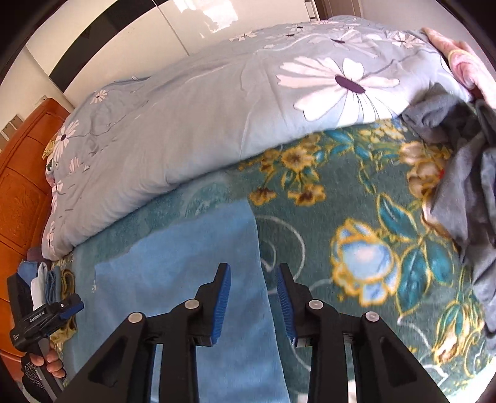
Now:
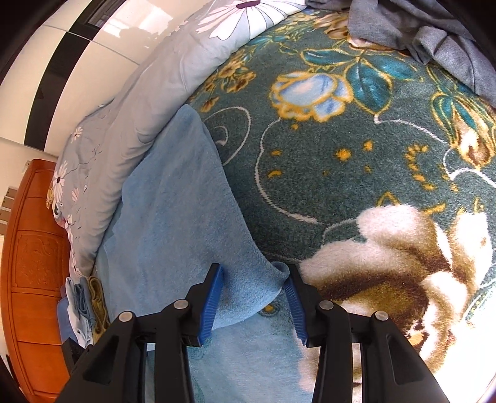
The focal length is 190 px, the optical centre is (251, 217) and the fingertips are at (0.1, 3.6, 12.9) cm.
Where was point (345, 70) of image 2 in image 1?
[405, 252]
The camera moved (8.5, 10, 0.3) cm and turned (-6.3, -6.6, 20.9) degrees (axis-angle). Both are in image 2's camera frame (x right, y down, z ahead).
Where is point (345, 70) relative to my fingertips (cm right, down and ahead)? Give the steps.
Same point in image 1: (405, 252)
Lens distortion: too large to triangulate
Depth ≈ 12.4 cm
Right of the camera ≈ 9.0 cm
Down from the camera ≈ -14.0 cm
Offset = (right, down, depth) − fingertips = (9.0, -14.0, 12.4) − (0.1, 3.6, 12.9) = (8.9, -17.6, -0.5) cm
Between the fingers? no
